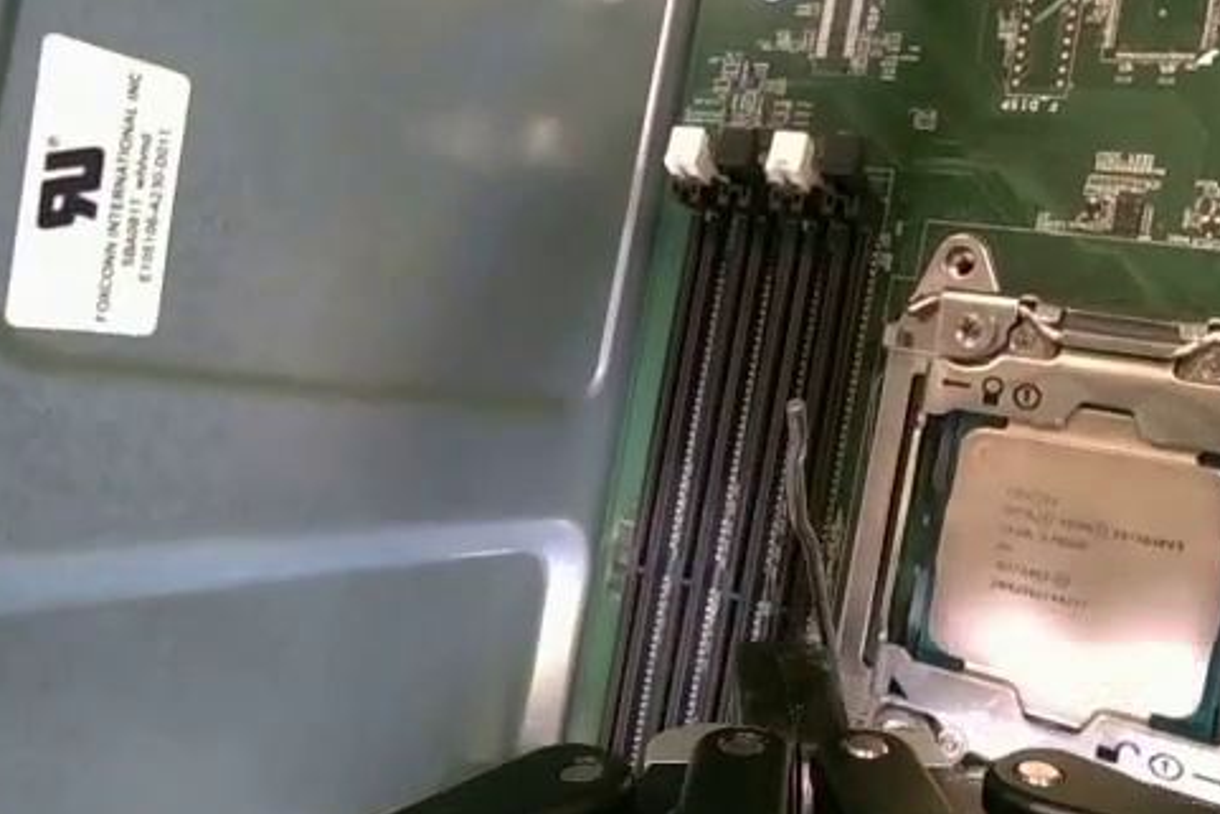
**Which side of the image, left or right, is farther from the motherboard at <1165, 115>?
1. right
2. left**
2. left

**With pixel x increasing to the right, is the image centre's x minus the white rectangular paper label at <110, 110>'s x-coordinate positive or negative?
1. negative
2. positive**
2. positive

